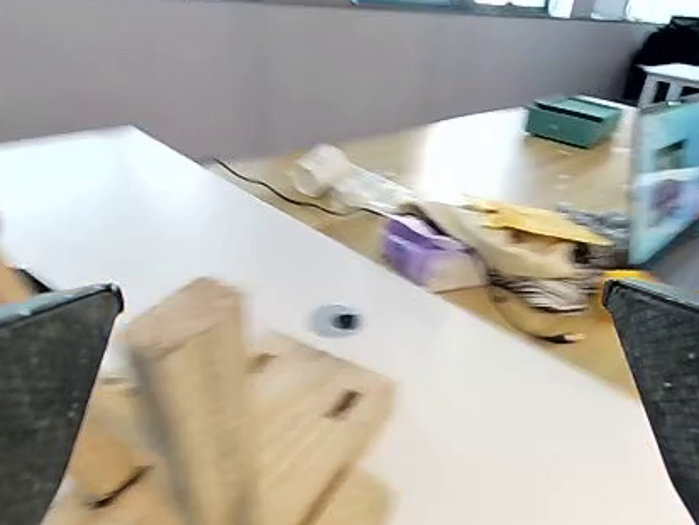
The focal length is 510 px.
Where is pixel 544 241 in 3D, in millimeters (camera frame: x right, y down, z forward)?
(263, -28, 694)

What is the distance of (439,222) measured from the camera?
703 millimetres

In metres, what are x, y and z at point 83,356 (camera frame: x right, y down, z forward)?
(-0.044, 0.016, 0.085)

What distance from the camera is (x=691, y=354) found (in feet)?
0.239

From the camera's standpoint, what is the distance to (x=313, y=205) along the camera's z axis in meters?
0.850

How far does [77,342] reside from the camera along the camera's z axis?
3.29 inches

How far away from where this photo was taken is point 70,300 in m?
0.083

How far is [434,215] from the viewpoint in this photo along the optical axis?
2.337 feet

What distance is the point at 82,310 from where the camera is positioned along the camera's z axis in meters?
0.086

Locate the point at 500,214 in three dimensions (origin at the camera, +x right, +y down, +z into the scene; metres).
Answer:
(0.210, -0.067, 0.717)

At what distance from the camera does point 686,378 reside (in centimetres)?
7.4

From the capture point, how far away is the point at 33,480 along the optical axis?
7.1cm

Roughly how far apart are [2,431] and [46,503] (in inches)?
0.62
